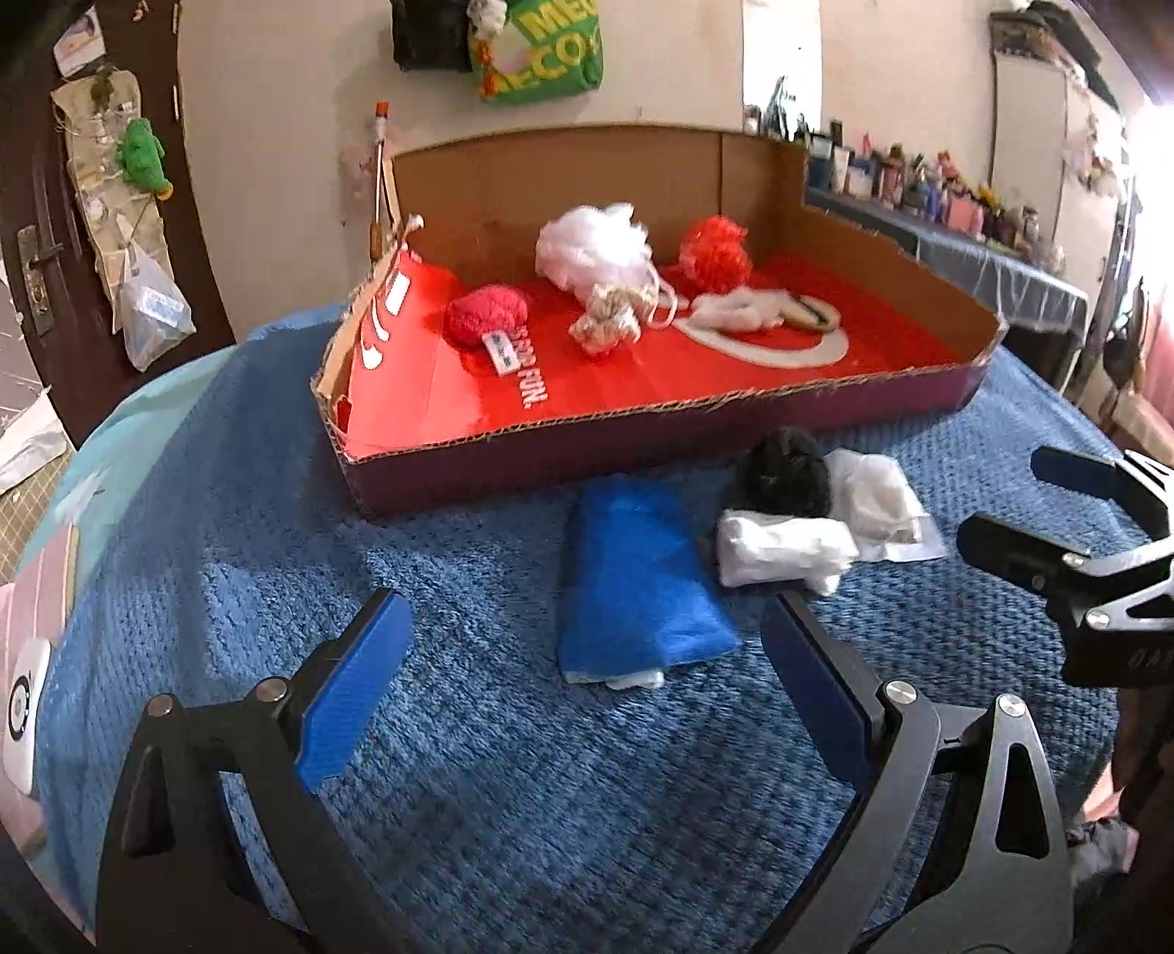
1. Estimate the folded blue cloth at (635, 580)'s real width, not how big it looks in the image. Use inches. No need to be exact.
Roughly 2 inches.
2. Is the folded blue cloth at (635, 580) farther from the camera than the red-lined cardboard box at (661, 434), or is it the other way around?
The red-lined cardboard box is the more distant one.
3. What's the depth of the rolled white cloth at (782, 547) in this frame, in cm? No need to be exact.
Maybe 14 centimetres.
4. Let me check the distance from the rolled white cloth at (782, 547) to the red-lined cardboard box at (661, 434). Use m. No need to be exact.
approx 0.06 metres
